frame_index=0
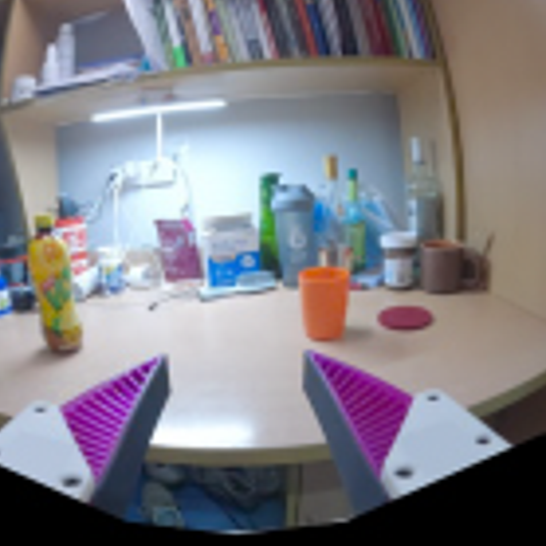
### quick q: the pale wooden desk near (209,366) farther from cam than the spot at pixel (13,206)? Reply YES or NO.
NO.

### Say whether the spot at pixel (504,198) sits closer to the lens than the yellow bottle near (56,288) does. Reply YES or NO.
NO.

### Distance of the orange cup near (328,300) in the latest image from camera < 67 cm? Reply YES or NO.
YES.

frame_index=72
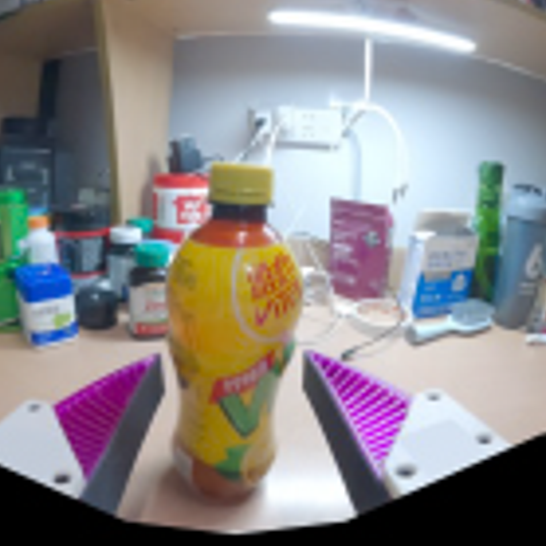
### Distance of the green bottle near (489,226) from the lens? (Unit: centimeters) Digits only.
48.5

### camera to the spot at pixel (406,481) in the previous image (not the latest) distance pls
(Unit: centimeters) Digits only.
6.6

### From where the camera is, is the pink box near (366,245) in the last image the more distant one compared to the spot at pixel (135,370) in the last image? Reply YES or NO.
YES.

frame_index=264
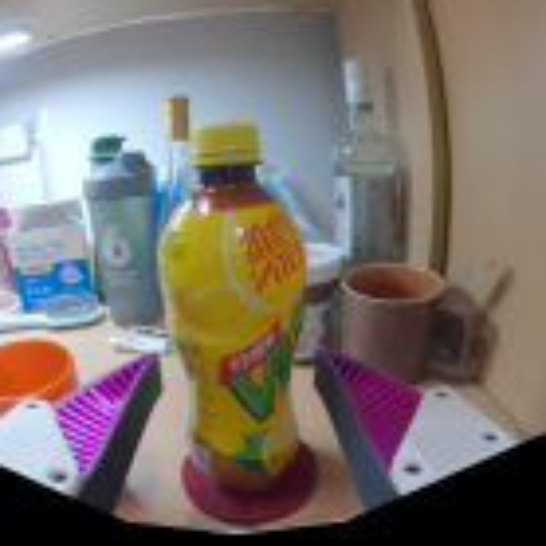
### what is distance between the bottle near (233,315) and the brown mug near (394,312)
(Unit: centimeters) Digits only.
17.1

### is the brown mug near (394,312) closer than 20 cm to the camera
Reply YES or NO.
NO.

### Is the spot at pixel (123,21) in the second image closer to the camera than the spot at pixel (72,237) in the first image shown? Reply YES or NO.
YES.

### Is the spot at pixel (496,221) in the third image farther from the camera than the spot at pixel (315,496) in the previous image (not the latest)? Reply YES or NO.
YES.

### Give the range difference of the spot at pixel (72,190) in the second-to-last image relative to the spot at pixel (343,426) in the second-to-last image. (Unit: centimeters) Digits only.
47.3

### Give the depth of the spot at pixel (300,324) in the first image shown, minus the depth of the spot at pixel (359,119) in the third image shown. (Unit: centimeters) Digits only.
20.9

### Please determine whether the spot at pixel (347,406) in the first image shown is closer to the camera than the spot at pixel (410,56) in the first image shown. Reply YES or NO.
YES.

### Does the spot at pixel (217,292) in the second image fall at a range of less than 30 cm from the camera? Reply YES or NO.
YES.

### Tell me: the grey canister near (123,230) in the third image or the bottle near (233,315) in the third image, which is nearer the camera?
bottle

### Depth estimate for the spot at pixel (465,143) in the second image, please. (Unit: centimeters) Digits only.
63.8

